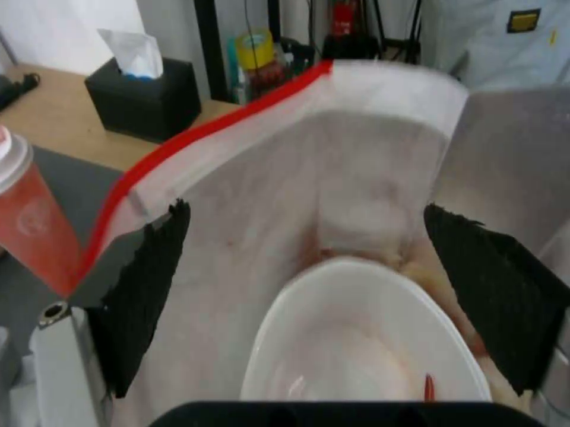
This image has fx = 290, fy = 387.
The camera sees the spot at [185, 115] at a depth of 67cm.
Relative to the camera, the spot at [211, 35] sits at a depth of 81cm.
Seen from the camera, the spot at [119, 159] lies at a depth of 64cm.
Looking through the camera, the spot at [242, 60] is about 91cm away.
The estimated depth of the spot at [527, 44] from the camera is 63cm.
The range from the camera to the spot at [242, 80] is 95cm.
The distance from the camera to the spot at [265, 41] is 90cm.
